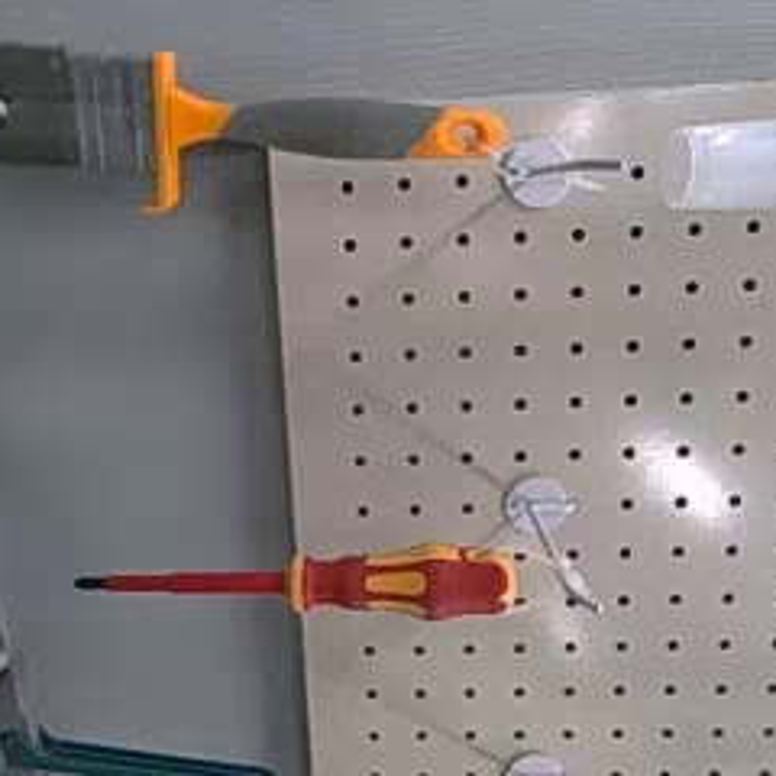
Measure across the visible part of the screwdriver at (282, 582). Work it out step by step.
Real size ≈ 19.9 cm
Edge pixels: (75, 582), (515, 582)
Apparent size = 515 − 75 = 440 px
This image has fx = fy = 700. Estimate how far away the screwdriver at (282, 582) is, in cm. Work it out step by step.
Distance from the camera = focal length × real size ÷ apparent size = 700 × 19.9 ÷ 440 = 31.7 cm
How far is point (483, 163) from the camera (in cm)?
34.9
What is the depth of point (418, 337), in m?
0.369
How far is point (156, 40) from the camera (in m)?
0.372
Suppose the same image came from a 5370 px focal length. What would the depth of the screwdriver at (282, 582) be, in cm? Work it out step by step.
Distance from the camera = focal length × real size ÷ apparent size = 5370 × 19.9 ÷ 440 = 242.9 cm
